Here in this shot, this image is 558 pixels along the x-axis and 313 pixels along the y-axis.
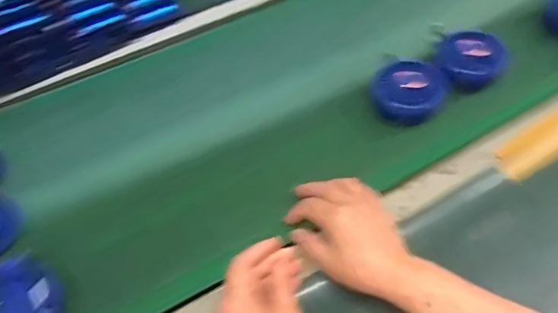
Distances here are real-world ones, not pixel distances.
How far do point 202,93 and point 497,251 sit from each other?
0.492m

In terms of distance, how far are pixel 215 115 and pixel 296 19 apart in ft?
0.664

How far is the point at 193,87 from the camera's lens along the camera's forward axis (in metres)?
0.766

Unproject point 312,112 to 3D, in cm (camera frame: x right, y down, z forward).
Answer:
(5.6, -7.3, 78.2)

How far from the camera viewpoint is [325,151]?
77.9 centimetres

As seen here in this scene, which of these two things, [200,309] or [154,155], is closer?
[200,309]

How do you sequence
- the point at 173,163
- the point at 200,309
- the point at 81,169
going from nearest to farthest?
1. the point at 200,309
2. the point at 81,169
3. the point at 173,163

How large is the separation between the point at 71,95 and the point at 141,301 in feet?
1.026

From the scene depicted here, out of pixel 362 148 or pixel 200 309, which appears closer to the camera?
pixel 200 309

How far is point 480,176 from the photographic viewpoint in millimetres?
522

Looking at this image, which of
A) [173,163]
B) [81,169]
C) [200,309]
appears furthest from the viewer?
[173,163]

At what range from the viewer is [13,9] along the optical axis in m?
0.688

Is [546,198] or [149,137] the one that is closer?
[546,198]

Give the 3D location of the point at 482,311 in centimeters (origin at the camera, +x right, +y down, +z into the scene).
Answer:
(16.5, 12.5, 38.4)

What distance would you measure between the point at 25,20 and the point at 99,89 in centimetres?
13.8

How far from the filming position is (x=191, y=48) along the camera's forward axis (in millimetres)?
768

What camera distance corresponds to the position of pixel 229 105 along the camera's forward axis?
77.9cm

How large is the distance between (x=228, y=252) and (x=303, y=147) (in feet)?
0.683

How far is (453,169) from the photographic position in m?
0.541

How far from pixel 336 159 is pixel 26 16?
20.25 inches

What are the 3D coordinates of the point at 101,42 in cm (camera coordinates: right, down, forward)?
(-27.2, -17.5, 72.6)

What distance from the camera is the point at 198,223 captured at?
732mm

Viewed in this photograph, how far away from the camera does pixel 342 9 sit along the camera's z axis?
0.747 metres
